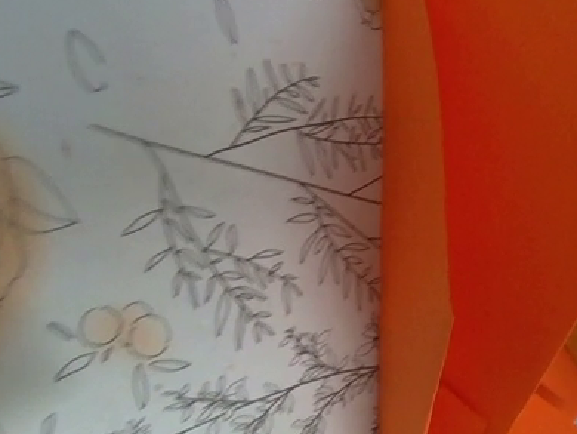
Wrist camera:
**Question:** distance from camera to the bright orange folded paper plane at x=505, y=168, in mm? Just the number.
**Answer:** 119

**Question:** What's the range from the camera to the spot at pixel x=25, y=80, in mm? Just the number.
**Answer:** 104

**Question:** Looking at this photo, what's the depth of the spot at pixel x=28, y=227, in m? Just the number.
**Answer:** 0.106

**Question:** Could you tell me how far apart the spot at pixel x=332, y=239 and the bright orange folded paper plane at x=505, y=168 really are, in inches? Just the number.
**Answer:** 1.8

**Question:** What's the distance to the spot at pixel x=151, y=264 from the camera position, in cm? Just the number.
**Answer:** 12.0

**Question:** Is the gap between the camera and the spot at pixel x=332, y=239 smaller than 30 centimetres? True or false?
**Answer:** true

